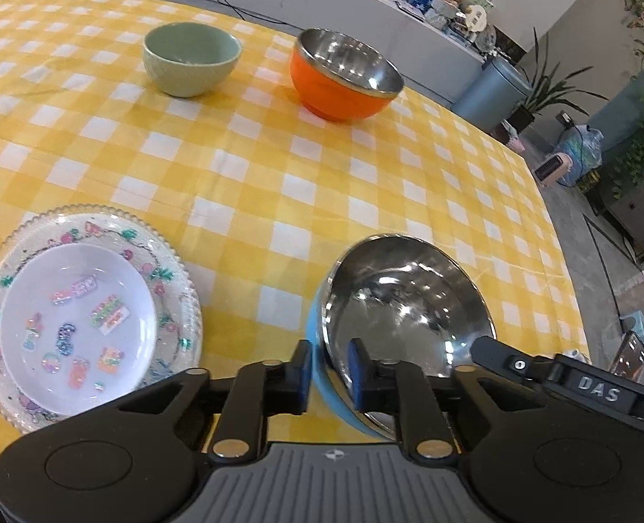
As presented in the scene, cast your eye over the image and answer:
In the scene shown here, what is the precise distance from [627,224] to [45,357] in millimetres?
3337

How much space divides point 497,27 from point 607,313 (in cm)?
167.4

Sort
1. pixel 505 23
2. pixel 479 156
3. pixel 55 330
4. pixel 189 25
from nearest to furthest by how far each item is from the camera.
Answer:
pixel 55 330 → pixel 189 25 → pixel 479 156 → pixel 505 23

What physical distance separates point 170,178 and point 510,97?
160.6 cm

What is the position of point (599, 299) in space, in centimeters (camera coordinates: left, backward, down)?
(-146.0, -139.4, 20.0)

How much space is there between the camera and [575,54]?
1.365 metres

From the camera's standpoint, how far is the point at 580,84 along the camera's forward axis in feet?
4.955

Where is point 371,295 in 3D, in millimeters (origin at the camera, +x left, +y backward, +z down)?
(-29, -205, 20)

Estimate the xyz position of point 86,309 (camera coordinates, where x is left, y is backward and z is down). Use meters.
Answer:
(0.136, -0.165, 0.027)

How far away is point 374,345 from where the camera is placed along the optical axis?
0.620 ft

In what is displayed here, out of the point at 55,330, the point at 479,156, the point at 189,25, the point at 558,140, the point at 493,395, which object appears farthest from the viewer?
the point at 558,140

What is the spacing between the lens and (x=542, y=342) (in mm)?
345

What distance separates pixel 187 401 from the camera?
0.074 meters

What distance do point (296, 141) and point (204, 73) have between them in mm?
113

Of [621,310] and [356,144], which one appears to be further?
[621,310]

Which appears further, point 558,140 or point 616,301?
point 558,140

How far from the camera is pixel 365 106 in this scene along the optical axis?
12.74 inches

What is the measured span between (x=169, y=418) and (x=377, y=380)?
0.061 metres

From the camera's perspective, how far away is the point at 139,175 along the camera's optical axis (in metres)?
0.236

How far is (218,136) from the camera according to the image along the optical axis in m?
0.288

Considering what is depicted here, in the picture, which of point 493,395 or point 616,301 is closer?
point 493,395

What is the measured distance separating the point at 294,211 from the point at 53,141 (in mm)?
223

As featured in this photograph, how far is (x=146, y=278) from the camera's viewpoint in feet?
0.628
